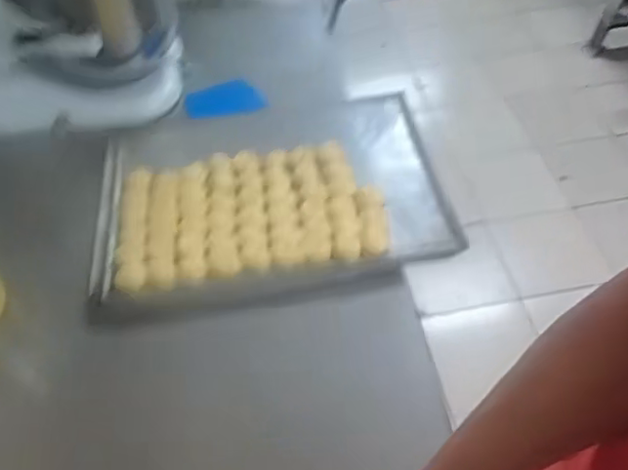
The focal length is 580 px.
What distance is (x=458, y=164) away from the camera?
77.18 inches

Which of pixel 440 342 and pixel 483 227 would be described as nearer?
pixel 440 342

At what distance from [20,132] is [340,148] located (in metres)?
0.536

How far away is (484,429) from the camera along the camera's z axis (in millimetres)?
404

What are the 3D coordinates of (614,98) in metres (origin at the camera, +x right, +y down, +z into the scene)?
(1.119, -0.507, 2.131)

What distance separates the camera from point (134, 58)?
934mm

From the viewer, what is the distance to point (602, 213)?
1.834 metres

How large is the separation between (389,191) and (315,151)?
120 millimetres

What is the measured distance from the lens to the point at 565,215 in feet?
6.002

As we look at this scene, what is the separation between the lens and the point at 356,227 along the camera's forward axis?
2.493ft

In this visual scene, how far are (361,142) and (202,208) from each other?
0.254m

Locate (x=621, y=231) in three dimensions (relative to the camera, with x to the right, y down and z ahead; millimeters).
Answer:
(979, -11, 1821)

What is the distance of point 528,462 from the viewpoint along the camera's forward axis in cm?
39.3

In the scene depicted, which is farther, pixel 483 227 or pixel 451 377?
pixel 483 227

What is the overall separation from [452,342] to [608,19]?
4.990 ft

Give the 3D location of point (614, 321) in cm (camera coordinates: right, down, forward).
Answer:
(19.4, 5.6, 36.9)

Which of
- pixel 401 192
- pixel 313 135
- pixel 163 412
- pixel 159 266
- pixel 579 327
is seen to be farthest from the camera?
pixel 313 135

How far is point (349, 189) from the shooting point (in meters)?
0.796

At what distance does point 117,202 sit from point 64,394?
28.3cm

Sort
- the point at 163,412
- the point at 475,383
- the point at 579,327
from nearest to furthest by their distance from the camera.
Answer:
the point at 579,327 → the point at 163,412 → the point at 475,383

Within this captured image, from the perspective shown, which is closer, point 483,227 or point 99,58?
point 99,58

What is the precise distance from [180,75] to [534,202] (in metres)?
1.269

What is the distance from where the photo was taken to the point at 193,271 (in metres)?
0.727
